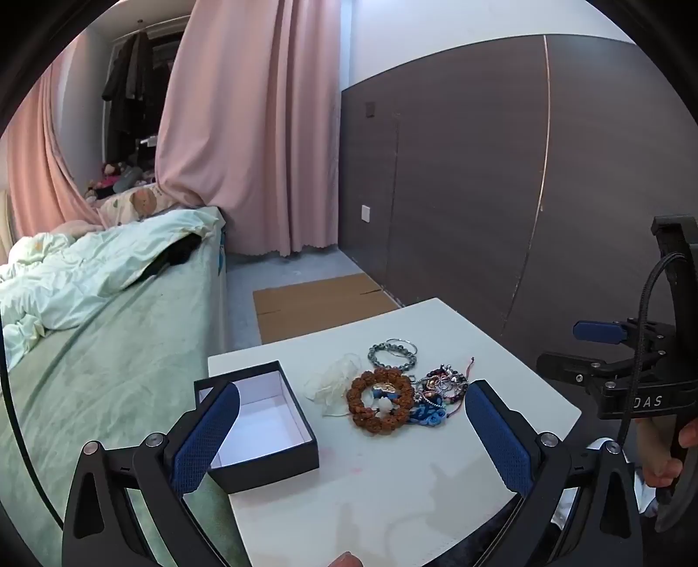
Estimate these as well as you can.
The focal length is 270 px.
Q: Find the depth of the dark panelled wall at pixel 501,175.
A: roughly 63.3 cm
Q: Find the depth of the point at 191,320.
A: roughly 44.9 cm
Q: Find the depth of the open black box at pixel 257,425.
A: roughly 27.2 cm
